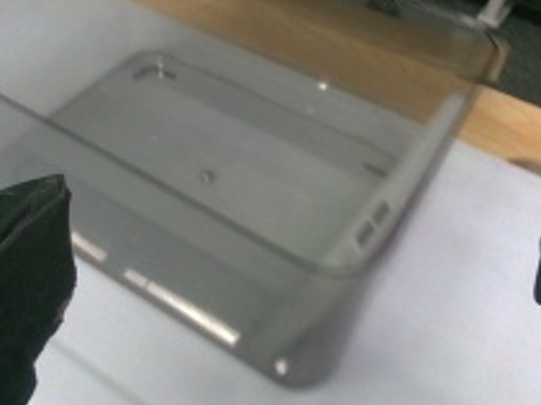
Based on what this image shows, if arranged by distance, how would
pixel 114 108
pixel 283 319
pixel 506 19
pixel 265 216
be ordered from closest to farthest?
pixel 283 319
pixel 265 216
pixel 114 108
pixel 506 19

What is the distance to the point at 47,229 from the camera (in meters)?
0.08

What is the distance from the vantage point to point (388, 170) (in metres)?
0.34

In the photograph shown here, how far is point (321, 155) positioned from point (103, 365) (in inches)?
6.88

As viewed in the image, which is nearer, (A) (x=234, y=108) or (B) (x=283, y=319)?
(B) (x=283, y=319)

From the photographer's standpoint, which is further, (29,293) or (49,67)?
(49,67)

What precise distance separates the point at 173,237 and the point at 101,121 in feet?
0.55

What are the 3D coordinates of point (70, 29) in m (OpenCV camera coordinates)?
(-0.121, -0.105, 0.327)

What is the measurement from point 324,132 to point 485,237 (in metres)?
0.11

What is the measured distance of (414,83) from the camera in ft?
1.08

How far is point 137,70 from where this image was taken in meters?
0.38

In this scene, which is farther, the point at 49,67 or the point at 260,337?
the point at 49,67

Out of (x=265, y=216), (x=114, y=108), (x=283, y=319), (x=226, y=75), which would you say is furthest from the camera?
(x=226, y=75)

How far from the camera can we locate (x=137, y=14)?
14.83 inches

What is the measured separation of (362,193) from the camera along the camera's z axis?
326 mm

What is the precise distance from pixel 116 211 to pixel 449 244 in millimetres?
182

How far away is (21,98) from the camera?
32.1 cm

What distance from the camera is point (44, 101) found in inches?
13.31

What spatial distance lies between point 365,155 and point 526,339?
0.444 ft

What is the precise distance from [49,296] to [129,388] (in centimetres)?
17.5

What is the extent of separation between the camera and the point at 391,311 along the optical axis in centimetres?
27.9

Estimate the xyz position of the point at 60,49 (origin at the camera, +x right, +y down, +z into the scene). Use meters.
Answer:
(-0.128, -0.093, 0.329)

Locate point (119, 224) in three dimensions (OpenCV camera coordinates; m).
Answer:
(-0.062, 0.009, 0.227)
